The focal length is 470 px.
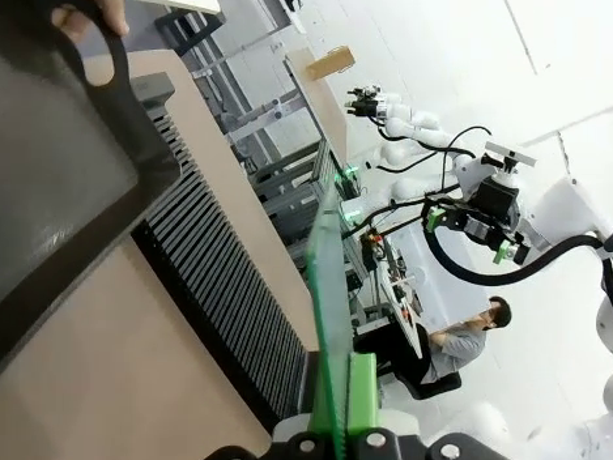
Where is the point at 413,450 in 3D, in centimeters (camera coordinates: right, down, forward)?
(2.7, 5.5, 10.8)

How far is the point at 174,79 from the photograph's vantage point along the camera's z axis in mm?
679

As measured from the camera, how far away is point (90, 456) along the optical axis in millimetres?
281

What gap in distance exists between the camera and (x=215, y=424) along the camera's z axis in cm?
44.1

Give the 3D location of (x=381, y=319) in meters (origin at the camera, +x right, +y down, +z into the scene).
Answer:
(0.443, 0.528, 2.751)

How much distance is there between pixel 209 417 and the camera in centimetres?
43.8

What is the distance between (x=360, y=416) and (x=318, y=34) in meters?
3.98

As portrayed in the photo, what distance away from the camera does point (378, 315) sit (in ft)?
9.16

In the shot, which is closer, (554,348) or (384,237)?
(384,237)

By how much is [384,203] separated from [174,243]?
2.14 metres

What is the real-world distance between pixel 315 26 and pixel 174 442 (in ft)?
12.55

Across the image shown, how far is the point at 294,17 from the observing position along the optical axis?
2778 millimetres

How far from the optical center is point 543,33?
3535 mm

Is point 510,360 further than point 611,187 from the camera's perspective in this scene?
No

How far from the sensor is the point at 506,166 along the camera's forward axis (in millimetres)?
632

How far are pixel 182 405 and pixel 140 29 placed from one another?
279.6 cm

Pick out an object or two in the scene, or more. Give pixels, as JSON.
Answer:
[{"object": "board", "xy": [331, 286]}]

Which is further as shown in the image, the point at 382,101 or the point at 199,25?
the point at 199,25
